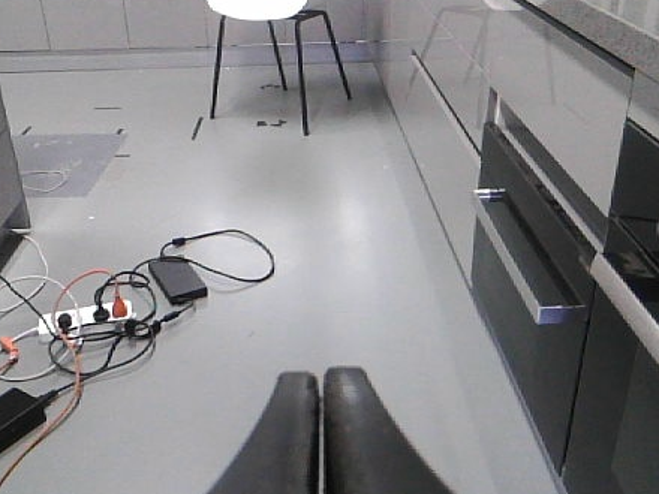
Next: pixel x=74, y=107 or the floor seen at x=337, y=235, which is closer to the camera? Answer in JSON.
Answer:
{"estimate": "floor seen at x=337, y=235"}
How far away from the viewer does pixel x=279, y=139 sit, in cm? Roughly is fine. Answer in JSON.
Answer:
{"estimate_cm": 287}
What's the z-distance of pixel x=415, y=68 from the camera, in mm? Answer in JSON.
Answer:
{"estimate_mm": 2316}
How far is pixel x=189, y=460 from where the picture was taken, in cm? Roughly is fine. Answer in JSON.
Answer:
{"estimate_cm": 139}
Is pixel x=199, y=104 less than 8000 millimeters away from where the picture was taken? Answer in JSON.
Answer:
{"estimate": true}
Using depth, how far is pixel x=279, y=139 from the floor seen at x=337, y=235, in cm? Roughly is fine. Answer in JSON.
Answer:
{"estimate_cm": 83}
